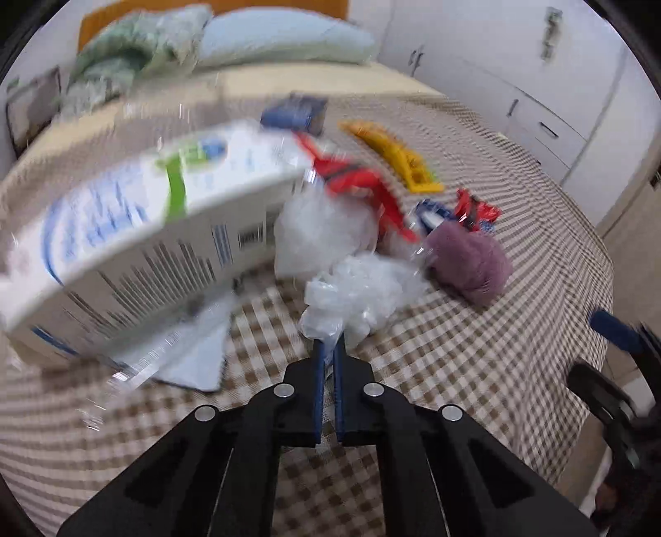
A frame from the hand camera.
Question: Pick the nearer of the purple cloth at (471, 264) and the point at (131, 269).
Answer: point at (131, 269)

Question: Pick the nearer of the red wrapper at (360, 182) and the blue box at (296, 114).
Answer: red wrapper

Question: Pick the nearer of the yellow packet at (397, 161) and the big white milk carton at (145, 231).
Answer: big white milk carton

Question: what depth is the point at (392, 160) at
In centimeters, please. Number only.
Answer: 31.4

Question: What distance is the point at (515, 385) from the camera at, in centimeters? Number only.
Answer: 15.6

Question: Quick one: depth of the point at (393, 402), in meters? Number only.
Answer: 0.075

